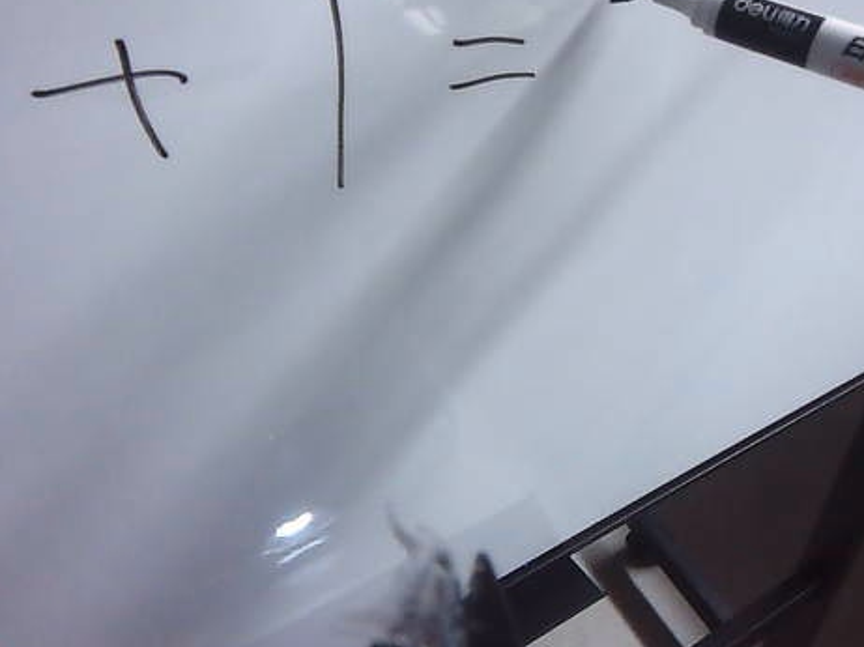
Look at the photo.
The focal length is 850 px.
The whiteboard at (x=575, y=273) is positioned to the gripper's right.
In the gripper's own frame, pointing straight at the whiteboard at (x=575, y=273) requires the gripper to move down.
